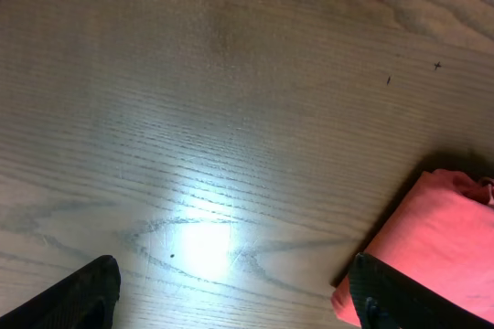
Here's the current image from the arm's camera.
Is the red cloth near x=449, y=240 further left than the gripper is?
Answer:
No.
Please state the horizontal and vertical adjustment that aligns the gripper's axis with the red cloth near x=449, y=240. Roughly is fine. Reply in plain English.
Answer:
The sideways and vertical offset from the gripper's axis to the red cloth near x=449, y=240 is 19 centimetres to the right and 10 centimetres down.
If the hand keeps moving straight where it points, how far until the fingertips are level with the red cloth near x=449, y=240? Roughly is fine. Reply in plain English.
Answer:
In the gripper's forward direction, the gap from the tips to the red cloth near x=449, y=240 measures 13 centimetres.
